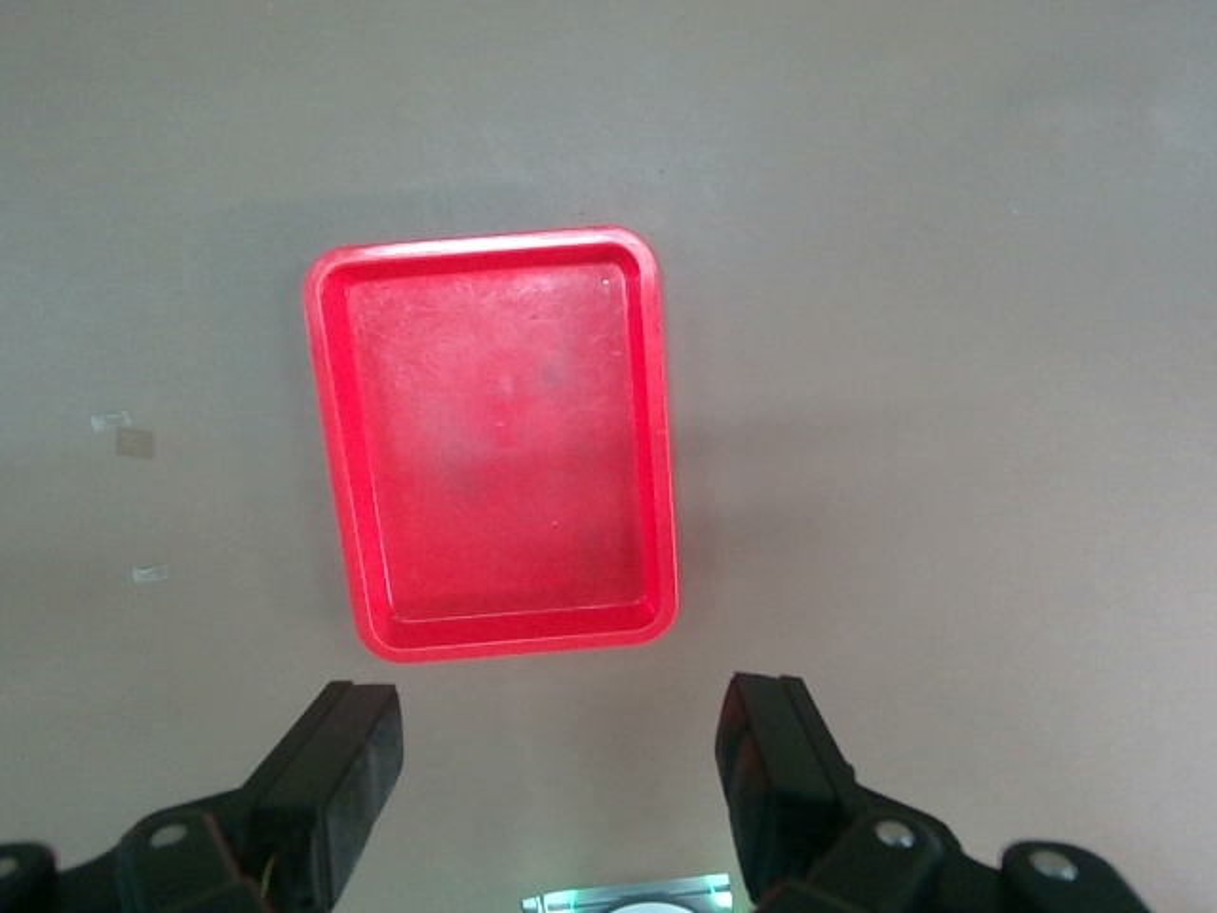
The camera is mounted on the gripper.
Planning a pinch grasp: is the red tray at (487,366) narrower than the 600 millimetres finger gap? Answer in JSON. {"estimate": true}
